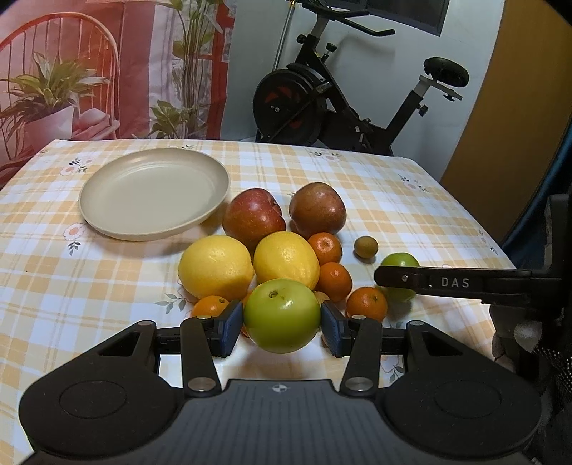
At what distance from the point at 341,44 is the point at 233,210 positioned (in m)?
1.518

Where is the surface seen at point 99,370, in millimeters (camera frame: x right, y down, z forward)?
(-50, 36, 55)

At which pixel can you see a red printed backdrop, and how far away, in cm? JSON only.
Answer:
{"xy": [107, 54], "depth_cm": 44.2}

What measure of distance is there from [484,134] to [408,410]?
888 millimetres

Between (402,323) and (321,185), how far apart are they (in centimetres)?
17.2

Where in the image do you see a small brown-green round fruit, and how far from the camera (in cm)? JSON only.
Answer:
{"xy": [365, 247], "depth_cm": 29.0}

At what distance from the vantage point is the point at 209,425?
0.147 ft

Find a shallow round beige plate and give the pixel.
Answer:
(107, 222)

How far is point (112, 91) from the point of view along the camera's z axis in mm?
530

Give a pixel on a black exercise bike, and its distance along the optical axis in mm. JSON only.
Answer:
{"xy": [322, 89], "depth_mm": 1139}

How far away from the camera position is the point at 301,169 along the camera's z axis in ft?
1.437

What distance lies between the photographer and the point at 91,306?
19.4 cm

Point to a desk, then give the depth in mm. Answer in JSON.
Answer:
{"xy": [375, 200], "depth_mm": 405}

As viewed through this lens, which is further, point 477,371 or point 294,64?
point 294,64

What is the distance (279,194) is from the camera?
371 mm

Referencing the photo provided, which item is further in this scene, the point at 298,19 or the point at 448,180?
the point at 298,19

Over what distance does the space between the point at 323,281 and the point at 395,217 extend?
0.214 metres

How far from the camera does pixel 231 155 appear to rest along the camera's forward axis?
1.435 feet

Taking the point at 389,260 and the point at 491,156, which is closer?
the point at 389,260

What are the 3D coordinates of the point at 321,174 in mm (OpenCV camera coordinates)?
(70, -114, 438)

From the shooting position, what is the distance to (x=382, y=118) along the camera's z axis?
4.256ft

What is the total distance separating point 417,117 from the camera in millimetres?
1180
